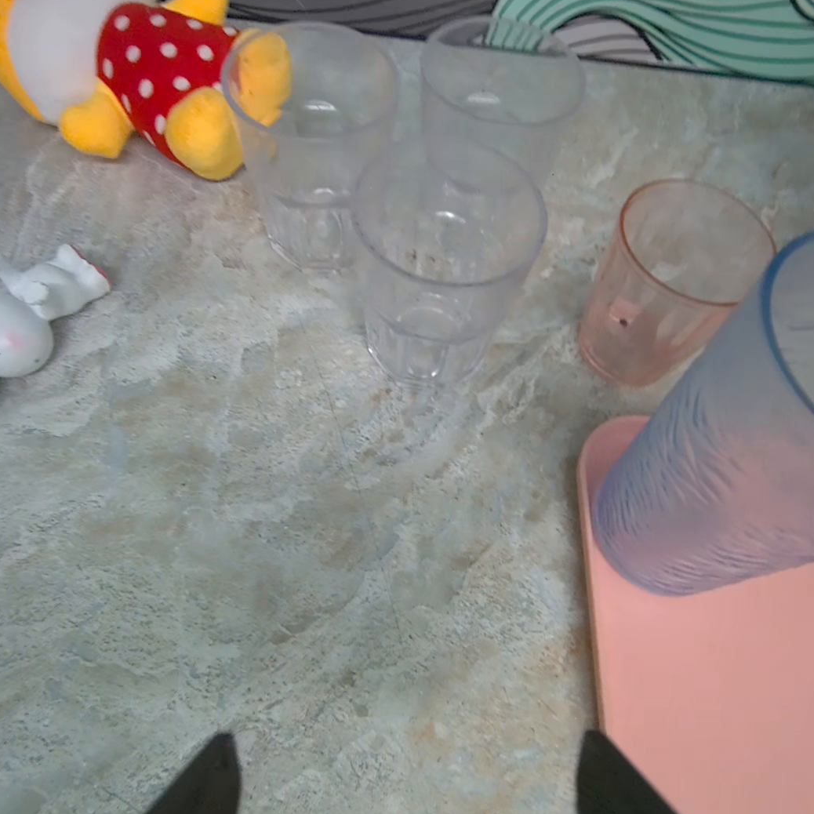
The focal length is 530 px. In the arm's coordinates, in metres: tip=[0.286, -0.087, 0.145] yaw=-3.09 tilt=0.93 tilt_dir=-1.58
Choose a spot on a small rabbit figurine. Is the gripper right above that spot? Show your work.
Small rabbit figurine: pixel (2, 324)
Spot straight below the gripper: (377, 747)
Error right in the picture ≈ -0.182 m
Error up in the picture ≈ 0.169 m
Picture right, in the arm's axes = (cos(yaw), sin(yaw)) = (cos(-3.09), sin(-3.09)) = (-0.999, -0.052)
Picture up, in the arm's axes = (-sin(yaw), cos(yaw)) = (0.052, -0.999)
Move = error right · picture right + error up · picture up = -0.182 · (-0.999, -0.052) + 0.169 · (0.052, -0.999) = (0.191, -0.159) m
Goal = tip + move = (0.286, -0.087) + (0.191, -0.159) = (0.477, -0.246) m
Length of the move = √(0.191² + (-0.159)²) = 0.249 m
Lined up (within 0.02 m)? 0.249 ≥ 0.02, so no
